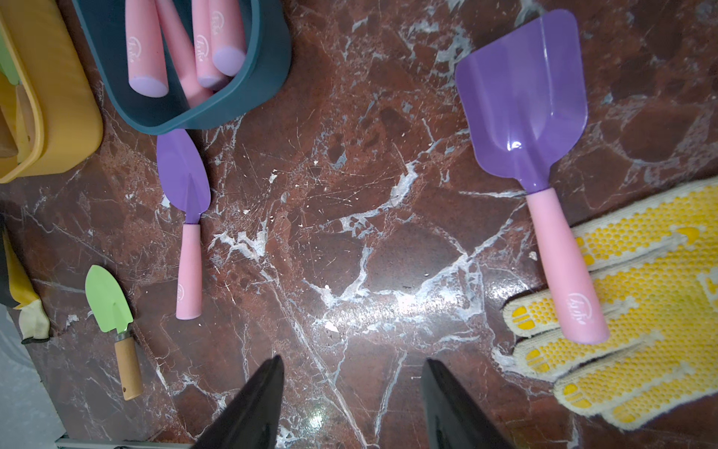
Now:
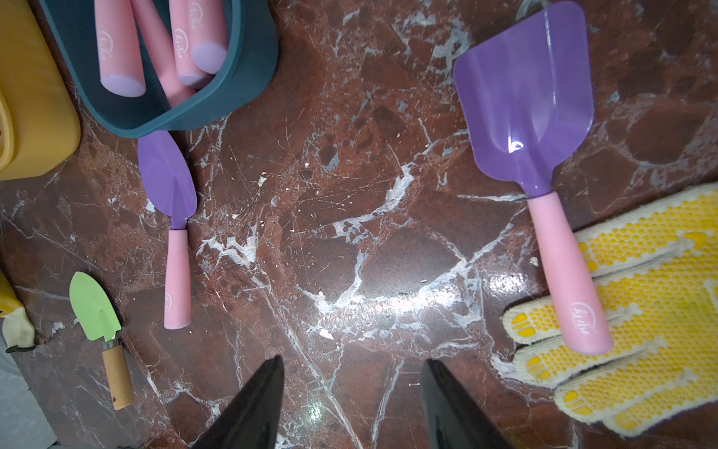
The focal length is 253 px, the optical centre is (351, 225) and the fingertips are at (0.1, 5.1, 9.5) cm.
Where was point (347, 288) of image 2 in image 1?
[353, 281]
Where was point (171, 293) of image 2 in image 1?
[184, 286]
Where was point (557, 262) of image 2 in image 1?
[554, 255]
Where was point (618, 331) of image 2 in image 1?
[615, 324]
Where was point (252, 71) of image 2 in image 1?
[267, 74]
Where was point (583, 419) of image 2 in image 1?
[582, 412]
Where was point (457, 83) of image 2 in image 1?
[458, 85]
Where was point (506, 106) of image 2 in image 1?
[505, 107]
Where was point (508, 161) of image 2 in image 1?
[507, 159]
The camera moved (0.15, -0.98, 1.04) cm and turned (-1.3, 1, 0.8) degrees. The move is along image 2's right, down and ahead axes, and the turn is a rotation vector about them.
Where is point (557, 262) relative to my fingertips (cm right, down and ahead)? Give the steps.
Match in image 1: (554, 255)
Lens distortion: small
Without the rotation = (554, 255) rotated by (1.3, -1, -0.8) degrees = (547, 246)
Disparity in y = 246 - 262 = -16 px
Pixels from centre = 246 - 225 = 21 px
Depth = (focal length * move down - pixels from centre * move ahead) / disparity = (253 * (-0.98) - 21 * 1.04) / (-16) = (-247.94 - 21.84) / (-16) = -269.78 / (-16) = 16.9 cm
Right of the camera: about 13.9 cm
Down from the camera: about 2.3 cm
From the fingertips = (right, down, depth) - fingertips = (13.9, 2.3, 16.9) - (0.1, 5.1, 9.5) = (13.8, -2.8, 7.4) cm
If I closed now, would that point be between the fingertips? no
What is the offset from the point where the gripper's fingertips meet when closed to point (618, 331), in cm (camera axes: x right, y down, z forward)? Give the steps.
Match in image 1: (615, 324)
Lens distortion: small
Without the rotation = (615, 324) rotated by (1.3, -1, -0.8) degrees = (605, 312)
Disparity in y = 312 - 331 = -19 px
Pixels from centre = 312 - 225 = 87 px
Depth = (focal length * move down - pixels from centre * move ahead) / disparity = (253 * (-0.98) - 87 * 1.04) / (-19) = (-247.94 - 90.48) / (-19) = -338.42 / (-19) = 17.8 cm
Right of the camera: about 19.0 cm
Down from the camera: about 7.0 cm
From the fingertips = (right, down, depth) - fingertips = (19.0, 7.0, 17.8) - (0.1, 5.1, 9.5) = (18.9, 1.9, 8.3) cm
If I closed now, would that point be between the fingertips? no
